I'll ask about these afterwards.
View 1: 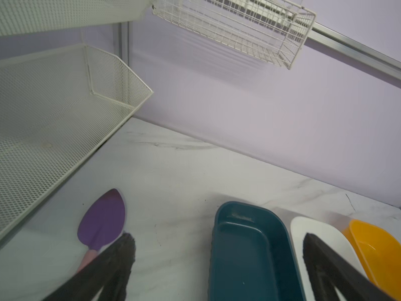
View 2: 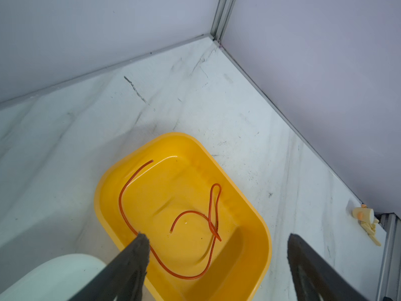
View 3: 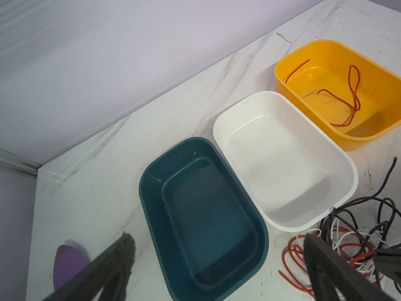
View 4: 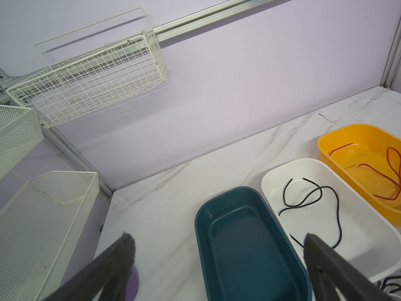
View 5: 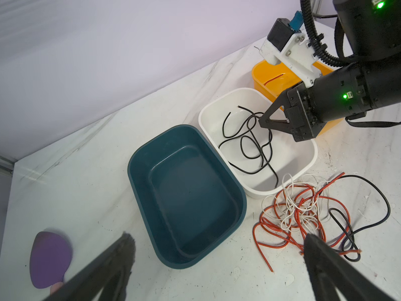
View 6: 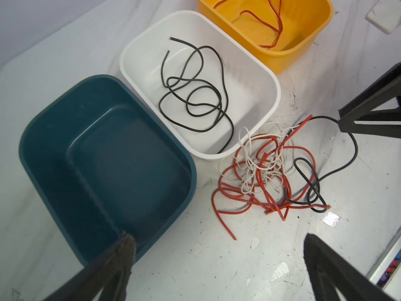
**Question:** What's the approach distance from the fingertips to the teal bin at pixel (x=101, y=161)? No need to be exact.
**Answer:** 186 millimeters

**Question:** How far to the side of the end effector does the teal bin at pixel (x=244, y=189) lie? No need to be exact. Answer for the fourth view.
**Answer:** 62 millimeters to the right

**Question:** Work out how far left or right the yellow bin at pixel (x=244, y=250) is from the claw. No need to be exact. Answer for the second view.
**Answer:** 44 millimeters to the right

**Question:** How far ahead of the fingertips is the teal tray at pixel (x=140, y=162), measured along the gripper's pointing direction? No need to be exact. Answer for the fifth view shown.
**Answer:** 258 millimeters

